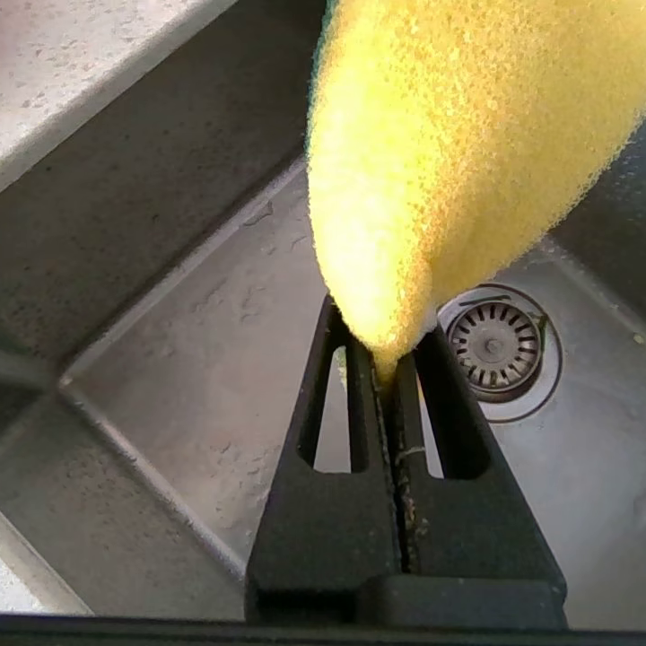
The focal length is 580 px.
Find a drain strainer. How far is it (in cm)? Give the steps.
Location: (494, 335)
Endpoints: (477, 303), (518, 386)
Size in pixels = √((518 - 477)² + (386 - 303)²) = 93 px
Physical size ≈ 8.0 cm
Distance = focal length × physical size / size in pixels = 580 × 8.0 / 93 = 49.9 cm
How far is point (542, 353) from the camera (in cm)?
50.3
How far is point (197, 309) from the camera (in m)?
0.481
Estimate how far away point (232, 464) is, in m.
0.453
